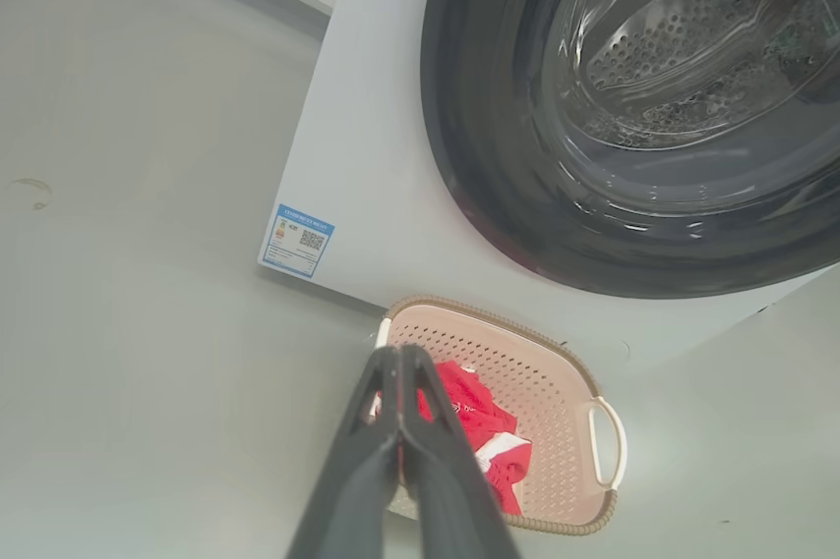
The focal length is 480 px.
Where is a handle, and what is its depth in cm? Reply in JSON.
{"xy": [598, 402], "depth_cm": 61.2}
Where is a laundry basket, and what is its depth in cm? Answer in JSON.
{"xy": [537, 377], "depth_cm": 66.8}
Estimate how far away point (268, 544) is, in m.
0.492
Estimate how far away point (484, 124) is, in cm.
42.6
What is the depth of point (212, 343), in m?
0.584
